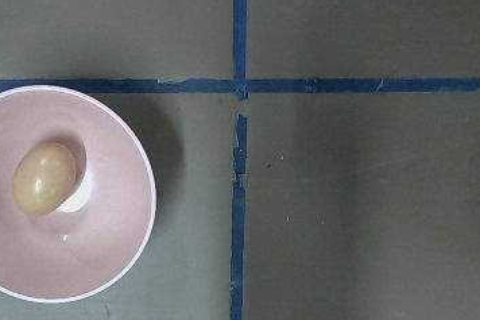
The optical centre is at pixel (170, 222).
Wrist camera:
Q: What is the 3D position of the egg relative to the camera, given as x, y, z in m with axes x right, y up, z forward?
A: (-0.091, 0.034, 0.456)
